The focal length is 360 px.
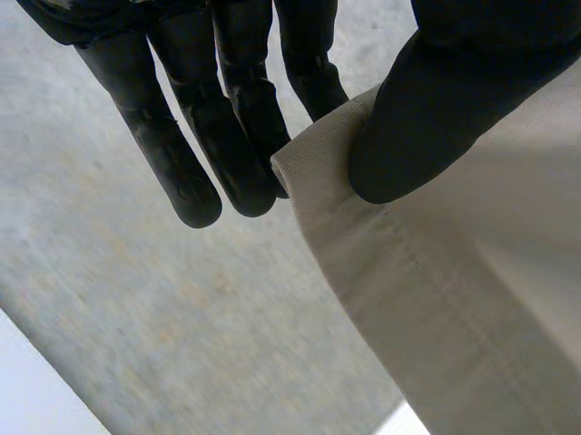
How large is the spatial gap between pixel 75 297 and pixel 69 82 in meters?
0.425

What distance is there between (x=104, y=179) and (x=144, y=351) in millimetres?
335

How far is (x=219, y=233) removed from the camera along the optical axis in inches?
27.29

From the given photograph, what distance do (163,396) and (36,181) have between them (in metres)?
0.471

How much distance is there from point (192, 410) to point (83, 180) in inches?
18.92

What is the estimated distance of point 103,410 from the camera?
0.635m

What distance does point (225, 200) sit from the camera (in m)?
0.701

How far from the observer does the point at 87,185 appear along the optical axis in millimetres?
681

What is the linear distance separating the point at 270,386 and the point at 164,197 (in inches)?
16.32

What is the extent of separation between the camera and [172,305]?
668 millimetres

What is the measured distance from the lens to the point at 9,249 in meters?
0.653

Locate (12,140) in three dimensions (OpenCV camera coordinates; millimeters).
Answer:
(-536, -153, 678)

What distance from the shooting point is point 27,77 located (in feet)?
2.282

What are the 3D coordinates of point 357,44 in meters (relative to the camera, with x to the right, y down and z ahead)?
(0.144, -0.384, 0.773)

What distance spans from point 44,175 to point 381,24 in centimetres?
76.6

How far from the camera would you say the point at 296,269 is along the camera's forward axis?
69.8cm

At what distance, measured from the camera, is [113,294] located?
0.661 meters

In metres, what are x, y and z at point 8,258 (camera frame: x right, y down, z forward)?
(-0.522, 0.071, 0.651)
